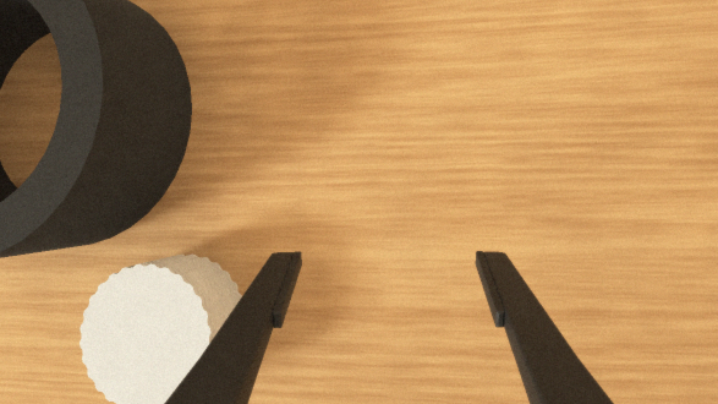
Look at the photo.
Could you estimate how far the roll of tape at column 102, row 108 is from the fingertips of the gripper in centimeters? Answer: 9.5
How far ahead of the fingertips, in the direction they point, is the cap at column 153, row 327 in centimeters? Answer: 1.9
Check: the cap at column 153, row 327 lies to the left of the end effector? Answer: Yes.
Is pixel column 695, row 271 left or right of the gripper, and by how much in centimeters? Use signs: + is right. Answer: +9.8
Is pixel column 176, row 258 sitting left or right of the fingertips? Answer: left
